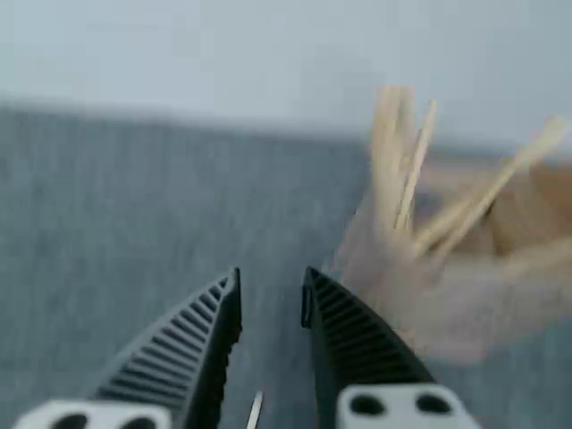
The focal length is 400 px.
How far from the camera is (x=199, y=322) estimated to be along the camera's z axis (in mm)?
99

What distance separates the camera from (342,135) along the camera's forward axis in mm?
474

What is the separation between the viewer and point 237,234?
38.6cm

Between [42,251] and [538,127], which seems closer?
[42,251]

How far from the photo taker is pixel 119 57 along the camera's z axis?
1.456 feet

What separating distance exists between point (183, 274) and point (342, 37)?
28.3 cm

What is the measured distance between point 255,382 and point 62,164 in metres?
0.302

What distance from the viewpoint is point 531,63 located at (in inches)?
16.38

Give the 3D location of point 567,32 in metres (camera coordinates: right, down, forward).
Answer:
(0.272, -0.179, 0.386)

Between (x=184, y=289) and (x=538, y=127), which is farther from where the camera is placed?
(x=538, y=127)

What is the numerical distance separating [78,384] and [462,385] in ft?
0.929

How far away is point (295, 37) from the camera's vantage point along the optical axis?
41.6cm

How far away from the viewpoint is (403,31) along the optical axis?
0.401 metres

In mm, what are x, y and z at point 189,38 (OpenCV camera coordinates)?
(-99, -187, 421)

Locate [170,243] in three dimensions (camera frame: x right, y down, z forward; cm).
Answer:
(-10.6, 2.3, 37.2)

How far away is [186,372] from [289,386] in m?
0.231

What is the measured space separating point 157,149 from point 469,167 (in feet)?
1.235

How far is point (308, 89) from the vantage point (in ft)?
1.527

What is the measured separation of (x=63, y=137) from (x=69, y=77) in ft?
0.258

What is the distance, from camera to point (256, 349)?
0.309 metres
